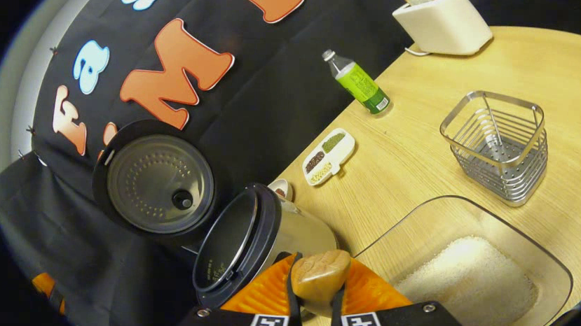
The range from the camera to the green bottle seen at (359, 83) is 43 centimetres.
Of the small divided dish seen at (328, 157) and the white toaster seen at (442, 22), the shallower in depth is the white toaster.
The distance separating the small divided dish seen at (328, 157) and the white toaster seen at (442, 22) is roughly 45 centimetres.
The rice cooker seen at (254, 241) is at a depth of 24 centimetres.
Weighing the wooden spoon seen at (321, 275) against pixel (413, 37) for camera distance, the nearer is the wooden spoon seen at (321, 275).
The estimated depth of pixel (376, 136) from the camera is 46 centimetres.
